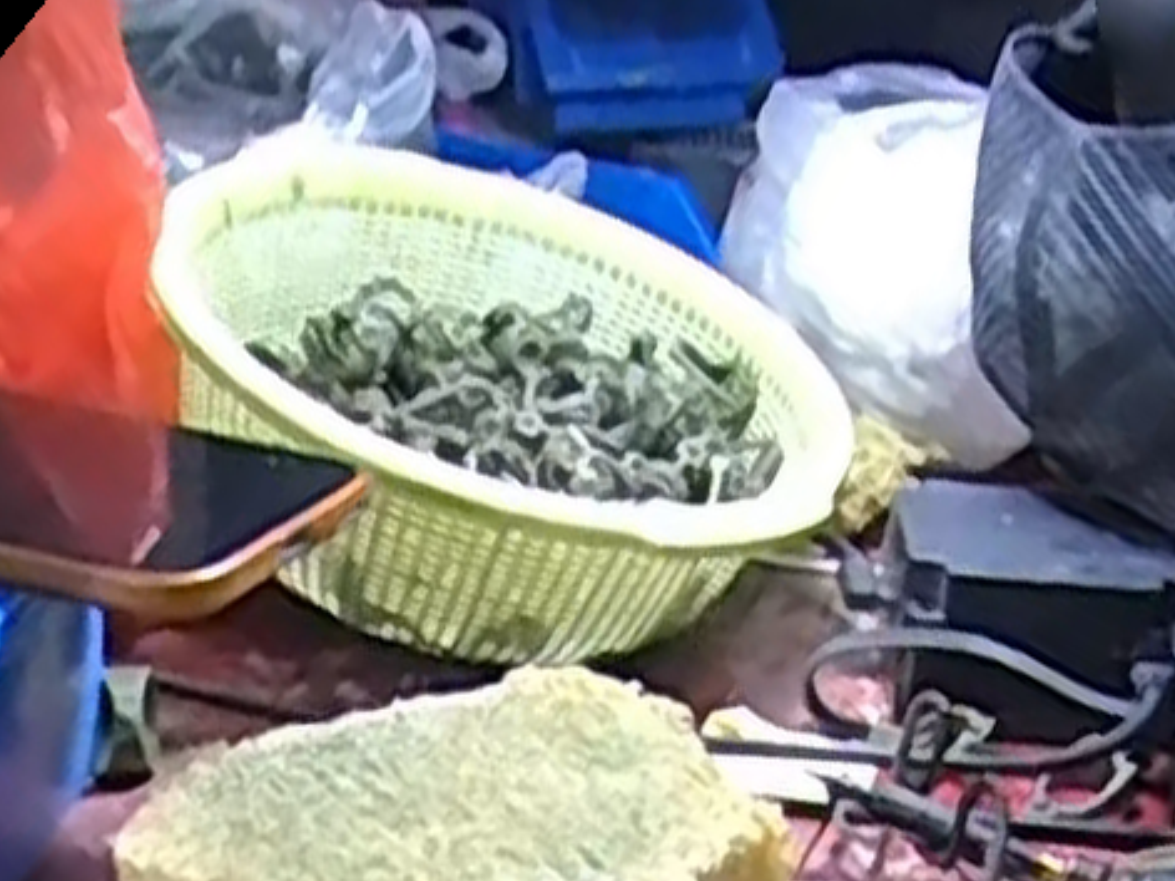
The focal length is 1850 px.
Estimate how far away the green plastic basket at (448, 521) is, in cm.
53.8
